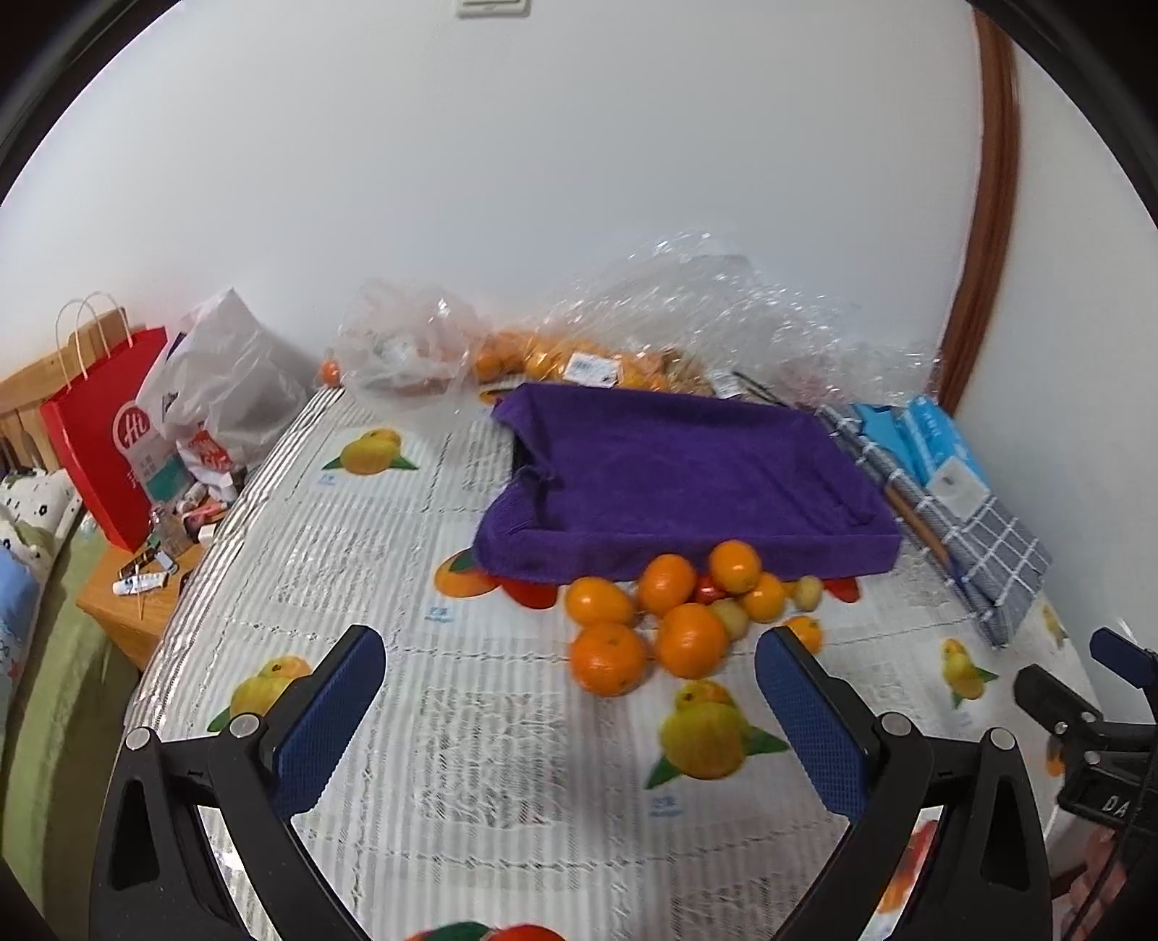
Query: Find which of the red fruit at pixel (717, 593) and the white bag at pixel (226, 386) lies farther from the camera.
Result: white bag
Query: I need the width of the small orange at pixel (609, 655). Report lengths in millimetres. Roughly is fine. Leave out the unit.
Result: 41
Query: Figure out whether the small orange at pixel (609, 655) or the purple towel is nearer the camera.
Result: small orange
